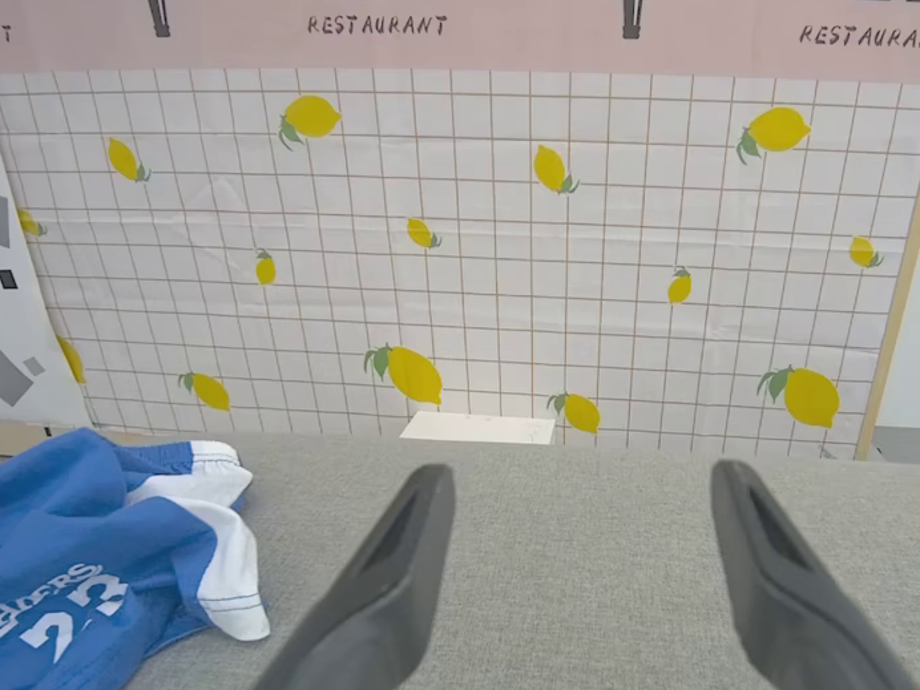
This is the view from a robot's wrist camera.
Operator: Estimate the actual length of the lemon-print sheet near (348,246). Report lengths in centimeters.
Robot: 122.9 centimeters
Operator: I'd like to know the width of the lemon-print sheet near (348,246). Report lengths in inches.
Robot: 17.9 inches
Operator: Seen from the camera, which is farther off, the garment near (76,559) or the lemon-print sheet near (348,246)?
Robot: The lemon-print sheet
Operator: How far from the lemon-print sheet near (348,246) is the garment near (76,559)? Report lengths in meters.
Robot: 0.715 meters
